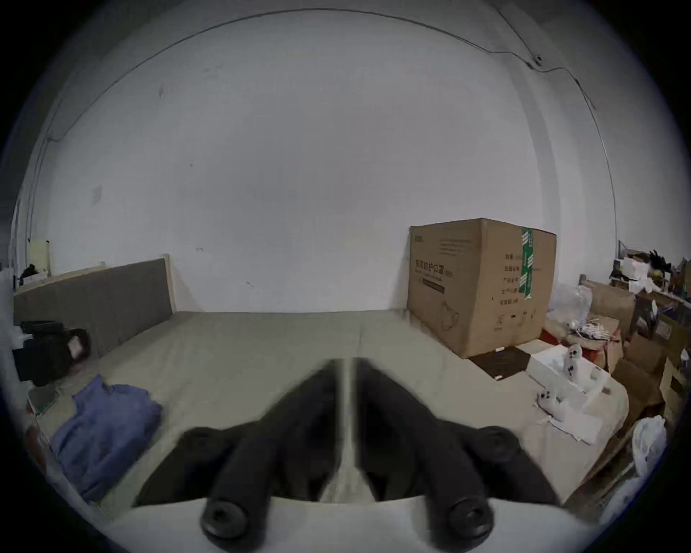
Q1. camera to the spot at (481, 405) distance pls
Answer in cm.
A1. 38.3 cm.

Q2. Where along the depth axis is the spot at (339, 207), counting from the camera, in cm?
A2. 107.1 cm.

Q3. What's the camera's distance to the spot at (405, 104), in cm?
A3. 95.2 cm.

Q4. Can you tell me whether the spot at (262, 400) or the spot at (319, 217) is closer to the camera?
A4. The spot at (262, 400).

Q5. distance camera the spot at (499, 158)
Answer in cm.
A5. 106.6 cm.

